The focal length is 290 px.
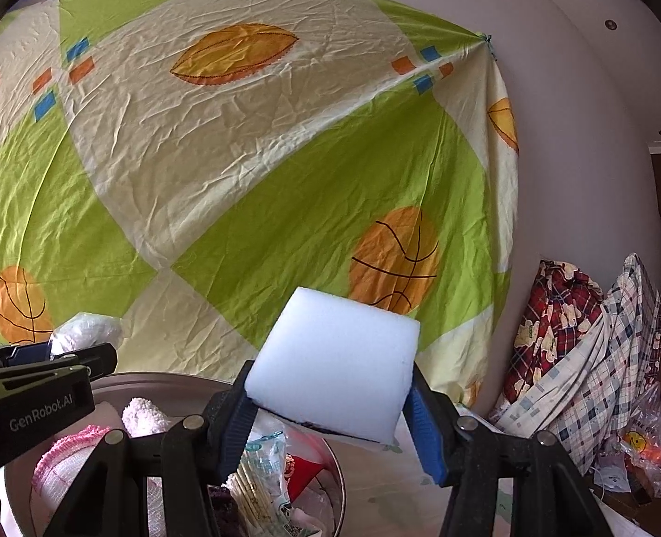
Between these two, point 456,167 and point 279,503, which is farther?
point 456,167

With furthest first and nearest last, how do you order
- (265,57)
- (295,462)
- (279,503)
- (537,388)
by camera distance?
(537,388), (265,57), (295,462), (279,503)

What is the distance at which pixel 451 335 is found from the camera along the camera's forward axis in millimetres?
409

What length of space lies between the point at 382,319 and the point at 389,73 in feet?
1.33

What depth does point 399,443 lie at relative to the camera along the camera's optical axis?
0.31m

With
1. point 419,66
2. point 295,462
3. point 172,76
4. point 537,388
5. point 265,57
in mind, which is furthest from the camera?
point 537,388

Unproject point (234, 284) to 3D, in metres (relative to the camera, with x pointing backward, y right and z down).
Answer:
(-0.338, -0.118, 0.018)

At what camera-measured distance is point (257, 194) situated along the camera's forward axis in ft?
1.03

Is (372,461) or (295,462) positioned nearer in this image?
(295,462)

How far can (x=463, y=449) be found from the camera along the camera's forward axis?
2.43 inches

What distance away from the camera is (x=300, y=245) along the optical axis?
0.36m

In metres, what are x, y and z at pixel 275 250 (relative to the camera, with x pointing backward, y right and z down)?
(-0.349, -0.068, -0.023)

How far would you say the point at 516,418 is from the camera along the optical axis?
41.9 centimetres

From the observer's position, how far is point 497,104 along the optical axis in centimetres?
41.7

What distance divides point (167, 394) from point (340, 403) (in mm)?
270

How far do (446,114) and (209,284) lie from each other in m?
0.44

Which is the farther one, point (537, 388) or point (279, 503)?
point (537, 388)

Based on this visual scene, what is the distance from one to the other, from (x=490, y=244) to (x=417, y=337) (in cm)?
37.0

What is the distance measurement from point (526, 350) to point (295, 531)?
0.55 metres

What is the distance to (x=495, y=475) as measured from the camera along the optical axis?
0.05m

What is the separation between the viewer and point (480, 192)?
0.40m

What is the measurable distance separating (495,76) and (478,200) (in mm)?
320

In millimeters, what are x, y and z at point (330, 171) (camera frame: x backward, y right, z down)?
(-347, 0, -123)
